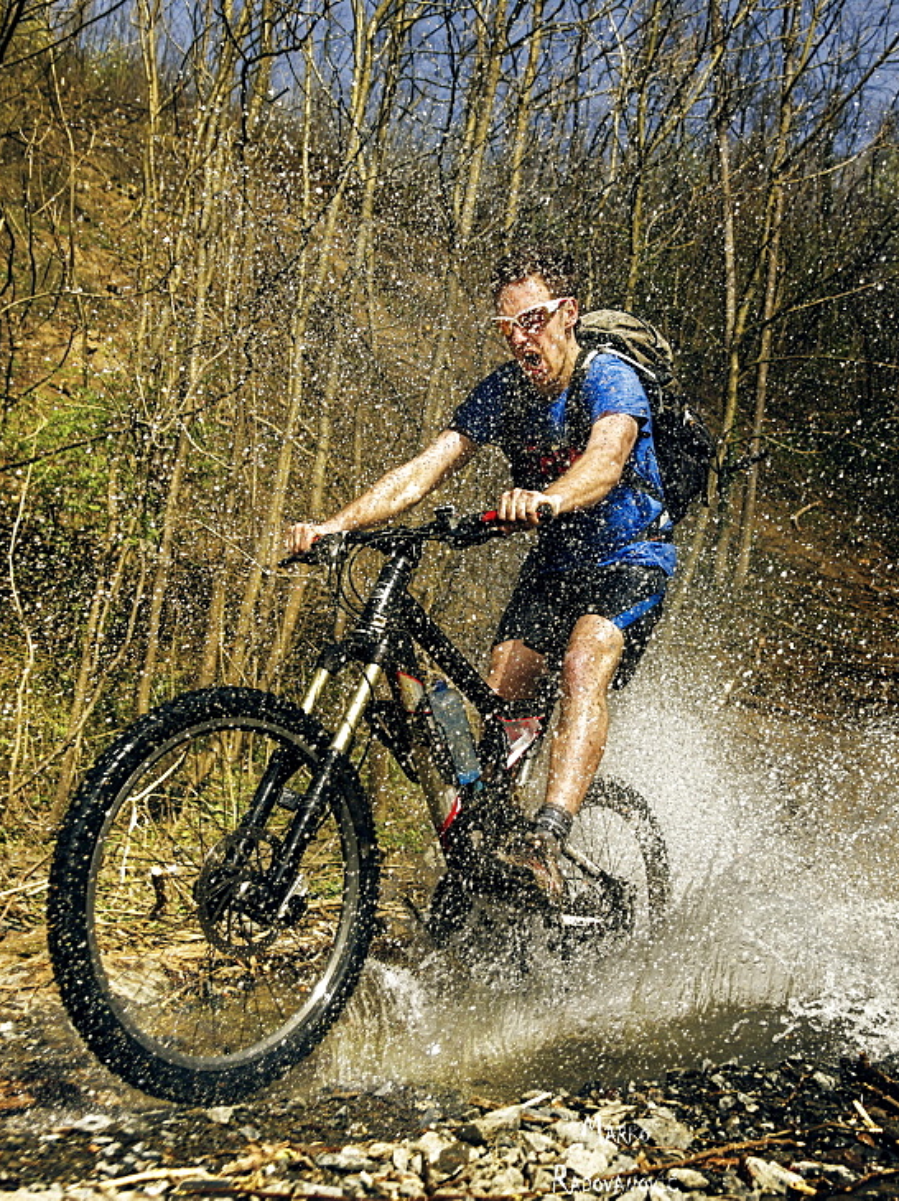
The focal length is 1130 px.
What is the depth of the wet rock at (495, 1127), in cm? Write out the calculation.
Edges: (459, 1137), (524, 1109)
Real size ≈ 15.9 cm
Apparent size = √((524 - 459)² + (1137 - 1109)²) = 71 px
Depth = focal length · real size / apparent size = 1130 · 15.9 / 71 = 253.1 cm
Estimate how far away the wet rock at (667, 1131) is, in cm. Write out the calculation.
Edges: (645, 1115), (685, 1149)
Real size ≈ 12.0 cm
Apparent size = √((685 - 645)² + (1149 - 1115)²) = 52 px
Depth = focal length · real size / apparent size = 1130 · 12.0 / 52 = 260.8 cm
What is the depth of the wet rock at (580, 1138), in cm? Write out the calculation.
Edges: (551, 1128), (617, 1148)
Real size ≈ 15.4 cm
Apparent size = √((617 - 551)² + (1148 - 1128)²) = 69 px
Depth = focal length · real size / apparent size = 1130 · 15.4 / 69 = 252.2 cm
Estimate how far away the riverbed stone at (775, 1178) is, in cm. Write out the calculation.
Edges: (748, 1172), (814, 1189)
Real size ≈ 14.3 cm
Apparent size = √((814 - 748)² + (1189 - 1172)²) = 68 px
Depth = focal length · real size / apparent size = 1130 · 14.3 / 68 = 237.6 cm
